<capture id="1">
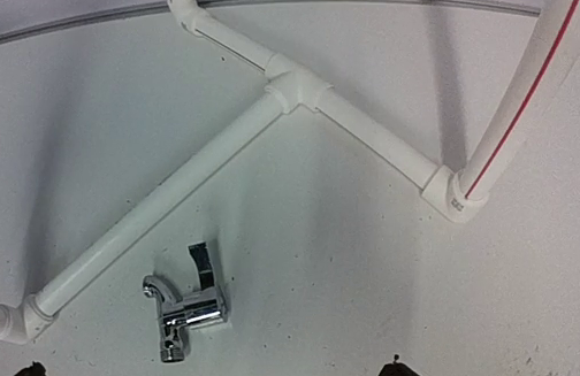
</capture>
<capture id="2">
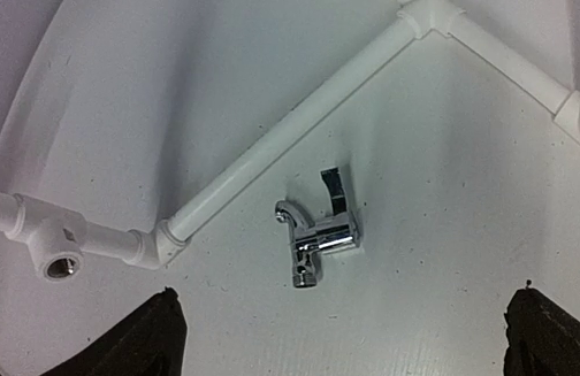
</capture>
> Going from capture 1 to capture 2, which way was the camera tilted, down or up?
down
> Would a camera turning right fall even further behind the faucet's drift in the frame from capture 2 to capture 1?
yes
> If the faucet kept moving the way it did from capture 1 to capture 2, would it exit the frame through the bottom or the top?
the top
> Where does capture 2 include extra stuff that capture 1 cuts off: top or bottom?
bottom
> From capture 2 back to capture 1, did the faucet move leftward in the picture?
yes
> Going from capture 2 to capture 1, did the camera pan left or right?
right
